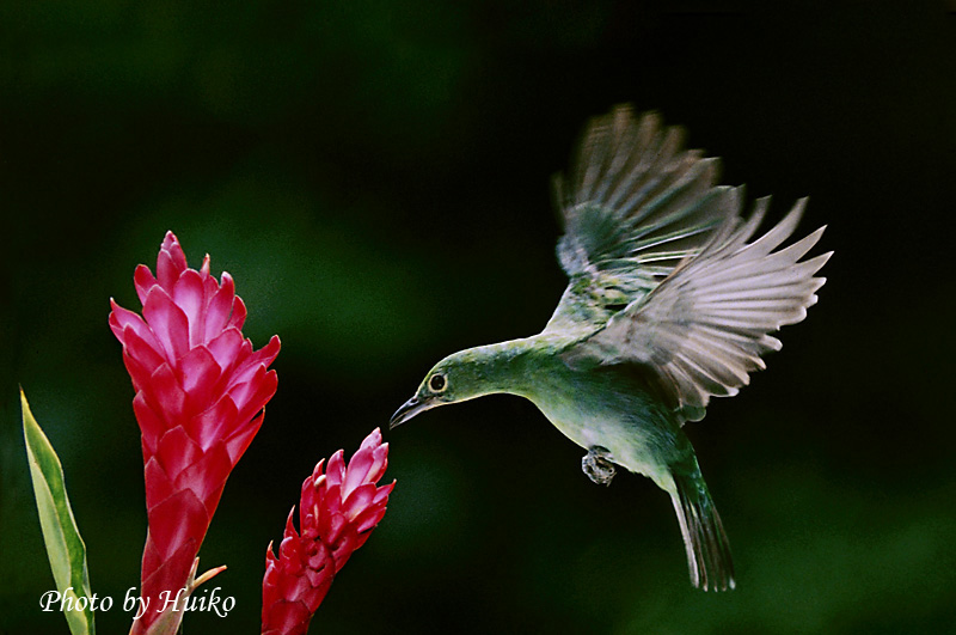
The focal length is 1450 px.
which is nearer, the green bird at column 649, row 318 or the spot at column 77, row 294
(A) the spot at column 77, row 294
(B) the green bird at column 649, row 318
Answer: B
What depth does the camera see the spot at column 447, row 437 at?
(A) 126.3 cm
(B) 88.5 cm
Answer: B
Give me the direct distance from the green bird at column 649, row 318 to the spot at column 77, row 294.
(A) 42.5 cm
(B) 69.9 cm
Answer: A
Distance between the spot at column 533, row 66 and the spot at column 293, row 346 please
(A) 43.3 cm
(B) 82.3 cm
(C) 22.8 cm
Answer: C
please estimate depth for the spot at column 293, row 346
(A) 21.6 cm
(B) 43.6 cm
(C) 178.5 cm
(D) 88.3 cm
Answer: D
